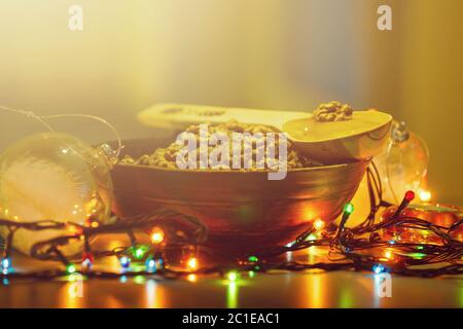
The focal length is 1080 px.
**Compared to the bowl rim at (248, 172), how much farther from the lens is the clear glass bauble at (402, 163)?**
about 211 millimeters

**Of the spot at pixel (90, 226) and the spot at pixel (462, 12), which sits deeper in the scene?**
the spot at pixel (462, 12)

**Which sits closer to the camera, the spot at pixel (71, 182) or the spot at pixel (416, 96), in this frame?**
the spot at pixel (71, 182)

